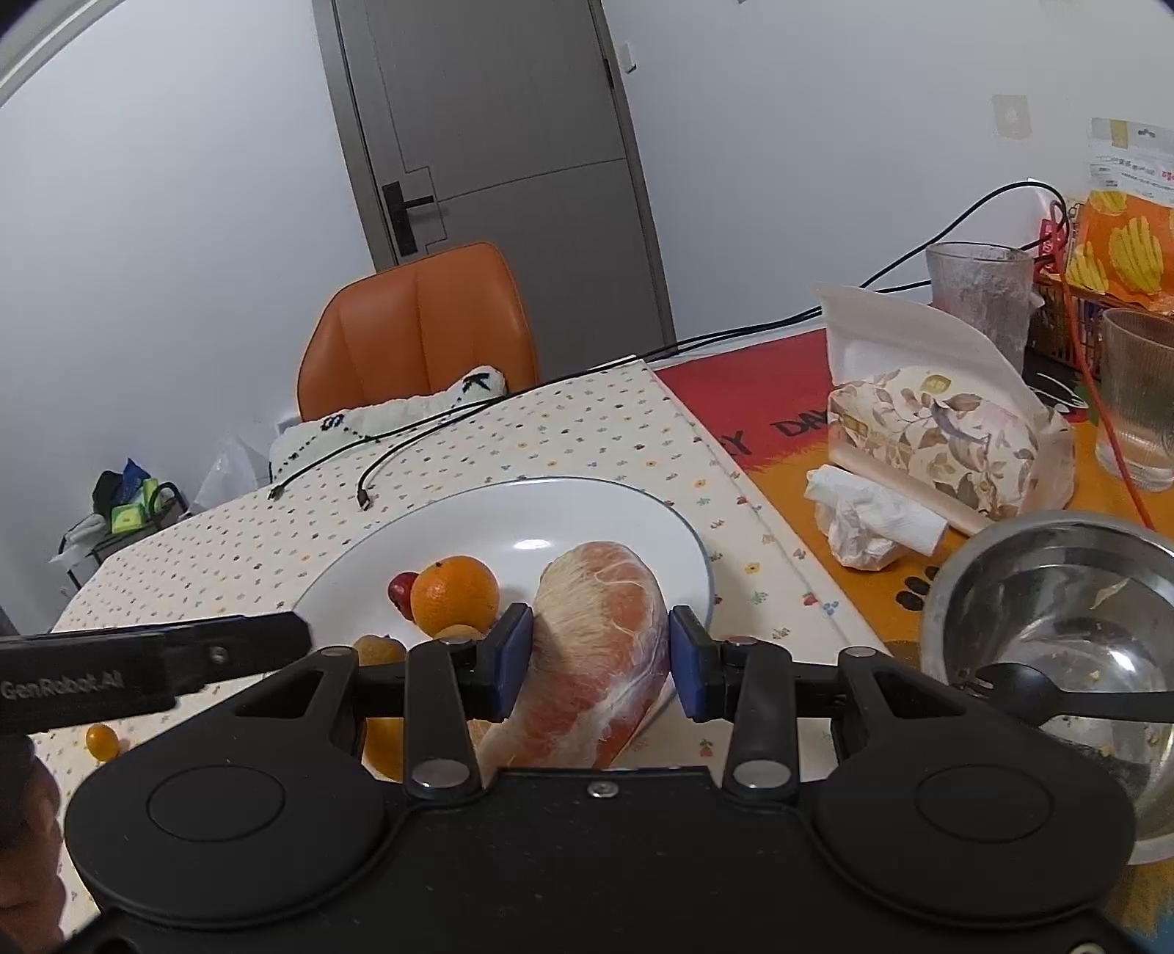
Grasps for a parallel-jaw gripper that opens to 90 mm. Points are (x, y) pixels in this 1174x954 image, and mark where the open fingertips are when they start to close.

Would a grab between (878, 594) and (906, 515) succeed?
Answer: No

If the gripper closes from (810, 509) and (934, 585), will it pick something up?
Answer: Yes

